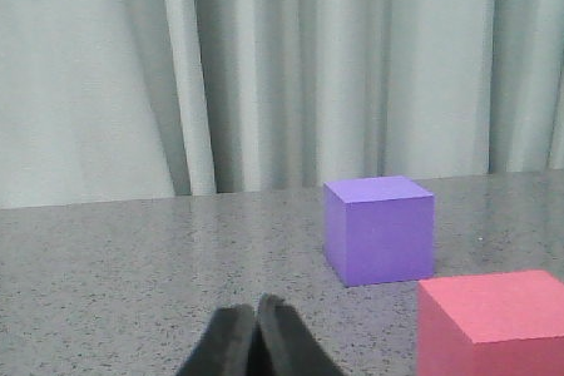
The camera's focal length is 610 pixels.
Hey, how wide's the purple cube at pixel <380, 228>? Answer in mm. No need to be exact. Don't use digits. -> Seventy-nine millimetres.
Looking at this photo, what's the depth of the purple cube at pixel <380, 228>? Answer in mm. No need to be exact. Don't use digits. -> Four hundred eight millimetres.
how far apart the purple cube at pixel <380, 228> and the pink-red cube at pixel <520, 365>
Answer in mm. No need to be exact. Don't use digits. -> One hundred eighty-six millimetres.
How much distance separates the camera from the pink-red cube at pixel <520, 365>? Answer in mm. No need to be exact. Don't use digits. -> Two hundred twenty-eight millimetres.
